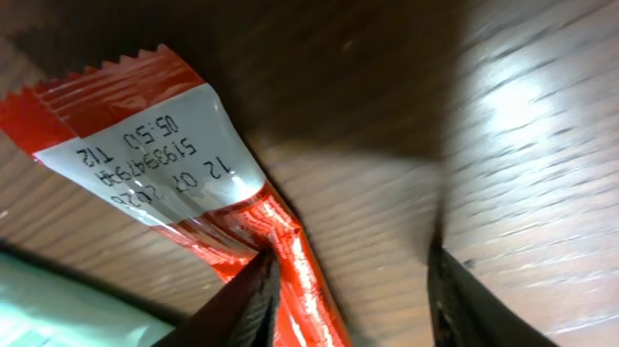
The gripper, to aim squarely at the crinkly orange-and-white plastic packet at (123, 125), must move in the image up.
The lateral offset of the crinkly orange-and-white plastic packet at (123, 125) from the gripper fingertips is 41 mm to the left.
